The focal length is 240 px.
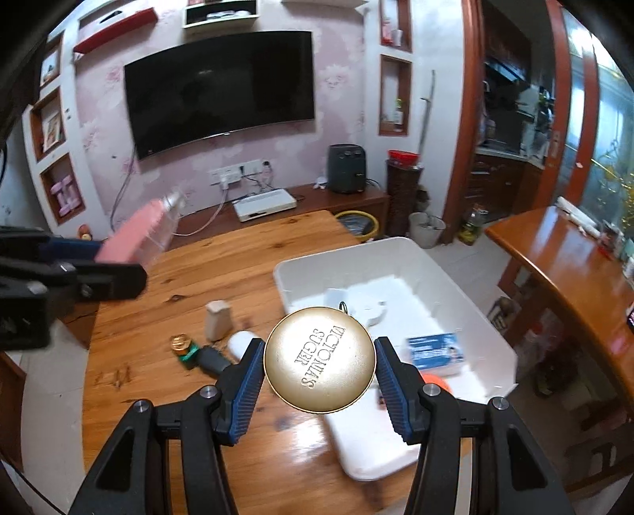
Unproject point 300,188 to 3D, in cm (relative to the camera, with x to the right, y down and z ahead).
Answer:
(-13.2, -60.1, 152.7)

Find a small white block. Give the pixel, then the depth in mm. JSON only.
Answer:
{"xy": [218, 320], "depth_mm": 336}

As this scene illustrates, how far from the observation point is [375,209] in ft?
4.798

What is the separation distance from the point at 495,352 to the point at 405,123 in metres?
1.753

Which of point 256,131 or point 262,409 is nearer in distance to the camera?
point 262,409

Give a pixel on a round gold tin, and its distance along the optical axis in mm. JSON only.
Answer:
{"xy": [319, 359], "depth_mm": 103}

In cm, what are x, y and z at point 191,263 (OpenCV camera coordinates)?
(-30.0, -3.9, 51.0)

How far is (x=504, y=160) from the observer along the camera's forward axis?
1.478 meters

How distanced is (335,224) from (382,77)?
4.587 ft

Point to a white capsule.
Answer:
(243, 344)

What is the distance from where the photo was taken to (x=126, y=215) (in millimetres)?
1131

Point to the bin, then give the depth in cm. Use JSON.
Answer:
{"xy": [301, 266], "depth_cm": 37.9}

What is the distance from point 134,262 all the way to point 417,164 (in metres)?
1.641

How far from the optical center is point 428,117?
4.253ft

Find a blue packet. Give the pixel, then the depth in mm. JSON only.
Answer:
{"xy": [435, 349], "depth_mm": 302}

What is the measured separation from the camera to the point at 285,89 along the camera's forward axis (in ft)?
3.471

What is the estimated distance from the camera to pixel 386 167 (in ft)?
4.754

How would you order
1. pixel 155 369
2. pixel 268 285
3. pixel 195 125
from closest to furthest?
pixel 155 369 < pixel 268 285 < pixel 195 125

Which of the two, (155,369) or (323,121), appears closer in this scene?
(155,369)

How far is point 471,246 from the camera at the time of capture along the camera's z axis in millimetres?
1681

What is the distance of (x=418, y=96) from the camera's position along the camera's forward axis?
124.7 cm

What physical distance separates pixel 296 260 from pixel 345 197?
3.829 ft
